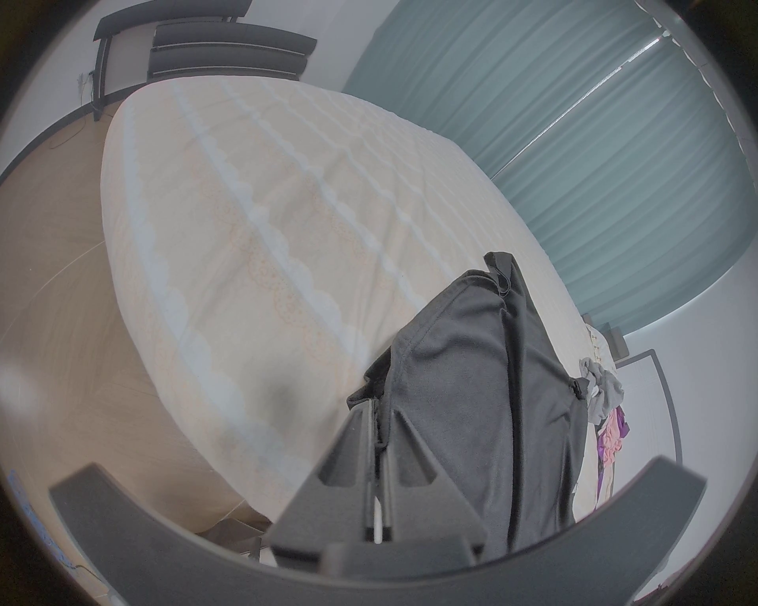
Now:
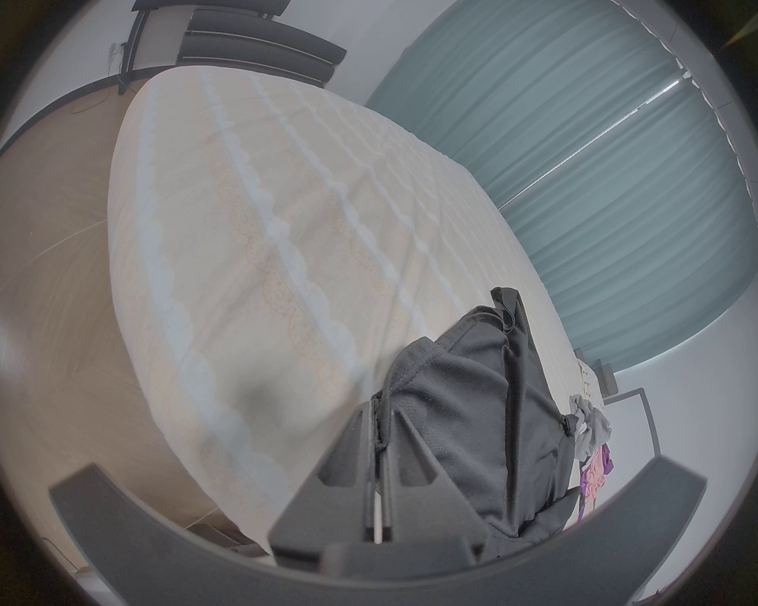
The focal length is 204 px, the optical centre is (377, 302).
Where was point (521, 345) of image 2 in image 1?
[518, 307]
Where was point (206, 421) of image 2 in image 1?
[204, 391]
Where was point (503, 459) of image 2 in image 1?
[509, 426]
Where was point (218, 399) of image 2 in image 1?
[214, 369]
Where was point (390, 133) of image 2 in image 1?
[367, 114]
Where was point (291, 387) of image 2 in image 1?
[280, 352]
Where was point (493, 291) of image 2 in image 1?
[486, 257]
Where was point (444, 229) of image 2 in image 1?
[429, 199]
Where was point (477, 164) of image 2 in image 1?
[464, 136]
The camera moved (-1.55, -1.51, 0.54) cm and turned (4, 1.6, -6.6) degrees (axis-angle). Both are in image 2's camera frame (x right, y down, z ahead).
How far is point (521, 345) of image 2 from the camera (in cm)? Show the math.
Match in image 1: (518, 307)
Lens distortion: too large to triangulate
Depth by eye ≈ 23.7 cm
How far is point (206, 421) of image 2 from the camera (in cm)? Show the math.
Match in image 1: (204, 391)
Lens distortion: too large to triangulate
Depth by eye ≈ 6.8 cm
